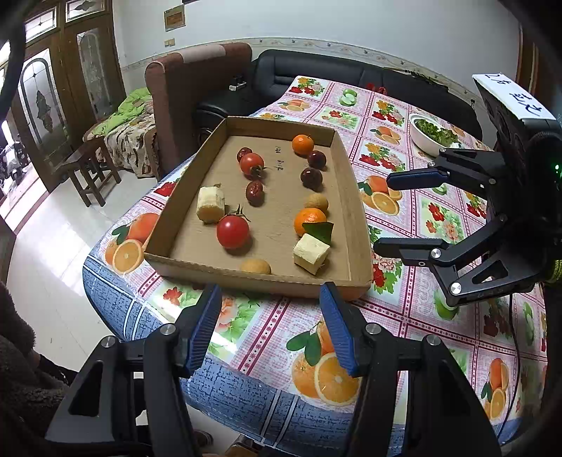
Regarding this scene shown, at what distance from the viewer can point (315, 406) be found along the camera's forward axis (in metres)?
0.12

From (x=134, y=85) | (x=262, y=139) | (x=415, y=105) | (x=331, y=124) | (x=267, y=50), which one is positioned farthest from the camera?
(x=134, y=85)

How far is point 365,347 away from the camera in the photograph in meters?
0.07

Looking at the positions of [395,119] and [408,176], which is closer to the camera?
[408,176]

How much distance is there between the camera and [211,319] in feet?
0.32

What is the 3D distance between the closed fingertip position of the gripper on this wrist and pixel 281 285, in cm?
3.8

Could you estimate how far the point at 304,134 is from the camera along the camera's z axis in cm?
35.9

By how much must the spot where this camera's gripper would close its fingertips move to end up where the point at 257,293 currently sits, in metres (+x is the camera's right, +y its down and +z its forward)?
(-0.011, 0.023, 0.062)

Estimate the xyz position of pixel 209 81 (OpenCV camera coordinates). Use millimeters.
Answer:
(-415, -1027, 1194)

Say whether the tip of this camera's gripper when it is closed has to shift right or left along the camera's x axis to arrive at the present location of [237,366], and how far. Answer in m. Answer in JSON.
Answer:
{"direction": "left", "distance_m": 0.026}

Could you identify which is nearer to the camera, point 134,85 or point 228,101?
point 228,101

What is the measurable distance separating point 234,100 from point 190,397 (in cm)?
149.0

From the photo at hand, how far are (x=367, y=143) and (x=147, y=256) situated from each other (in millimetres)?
432

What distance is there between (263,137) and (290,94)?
10.73 inches

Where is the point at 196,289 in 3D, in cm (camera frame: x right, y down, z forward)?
(-6.9, 5.5, 19.0)

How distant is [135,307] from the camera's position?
0.17m

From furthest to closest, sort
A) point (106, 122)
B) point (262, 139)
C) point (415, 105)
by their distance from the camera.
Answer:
1. point (106, 122)
2. point (415, 105)
3. point (262, 139)

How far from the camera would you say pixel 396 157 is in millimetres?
365

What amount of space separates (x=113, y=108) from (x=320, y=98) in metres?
3.18

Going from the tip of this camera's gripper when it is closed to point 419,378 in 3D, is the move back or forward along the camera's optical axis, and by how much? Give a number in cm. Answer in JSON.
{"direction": "back", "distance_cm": 8.0}

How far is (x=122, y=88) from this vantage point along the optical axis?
204.7cm

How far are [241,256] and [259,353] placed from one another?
96mm

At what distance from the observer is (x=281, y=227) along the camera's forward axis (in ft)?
0.79

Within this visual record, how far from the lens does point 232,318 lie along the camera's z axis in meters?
0.17

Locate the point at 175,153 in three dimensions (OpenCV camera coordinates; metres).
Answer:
(-0.646, -0.527, 1.318)

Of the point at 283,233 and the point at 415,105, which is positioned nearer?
the point at 283,233

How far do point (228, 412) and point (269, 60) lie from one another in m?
1.84
